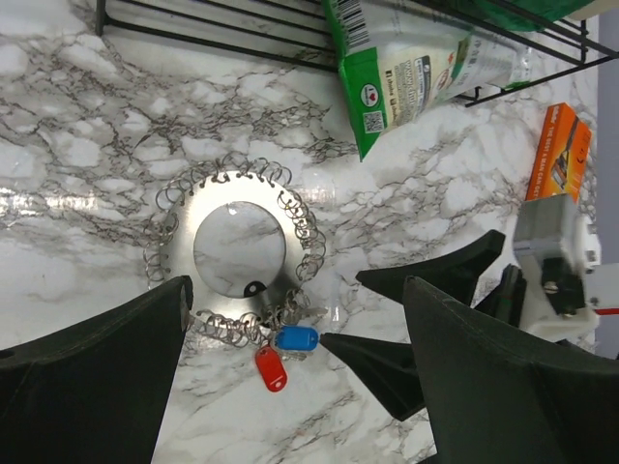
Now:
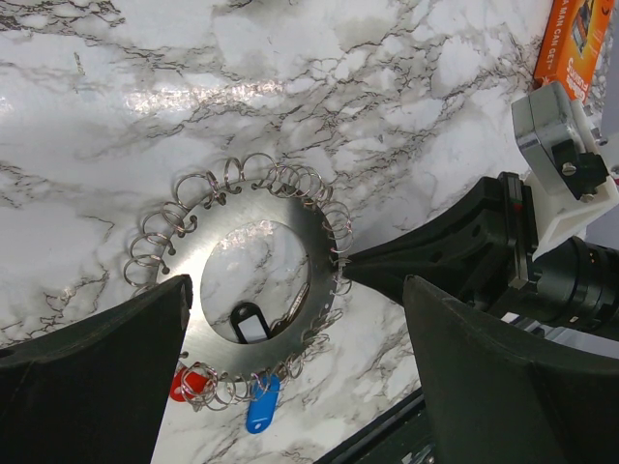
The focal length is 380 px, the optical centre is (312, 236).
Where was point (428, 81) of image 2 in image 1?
[438, 207]
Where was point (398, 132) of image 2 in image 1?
[416, 240]
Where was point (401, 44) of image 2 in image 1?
[418, 183]
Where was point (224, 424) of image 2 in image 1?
[276, 443]
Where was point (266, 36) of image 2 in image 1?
[331, 179]
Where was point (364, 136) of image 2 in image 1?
[390, 242]
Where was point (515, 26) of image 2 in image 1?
[506, 170]
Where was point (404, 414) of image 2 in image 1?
out of view
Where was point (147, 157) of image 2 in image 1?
[256, 245]
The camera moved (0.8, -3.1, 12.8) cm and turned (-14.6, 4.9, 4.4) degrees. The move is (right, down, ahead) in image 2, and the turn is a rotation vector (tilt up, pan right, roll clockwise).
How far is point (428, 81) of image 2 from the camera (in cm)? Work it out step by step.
Same point in image 1: (438, 207)
Lens distortion: small
With the camera's turn undone = (438, 207) rotated by (14.6, -4.9, -4.4) degrees = (402, 99)
Shift in x = 402 − 428 = -26 px
Pixels from centre = 402 − 312 = 90 px
Depth = (focal length × move right − pixels from centre × move ahead) ÷ shift = (380 × 0.8 − 90 × 12.8) ÷ (-26) = (304 − 1152) ÷ (-26) = -848 ÷ (-26) = 32.6 cm
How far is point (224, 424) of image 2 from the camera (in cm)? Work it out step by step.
Same point in image 1: (276, 443)
Lens distortion: small
With the camera's turn undone = (276, 443) rotated by (14.6, -4.9, -4.4) degrees = (259, 335)
Shift in y = 335 − 424 = -89 px
Pixels from centre = 335 − 236 = 99 px
Depth = (focal length × move down − pixels from centre × move ahead) ÷ shift = (380 × (-3.1) − 99 × 12.8) ÷ (-89) = (-1178 − 1267.2) ÷ (-89) = -2445.2 ÷ (-89) = 27.5 cm
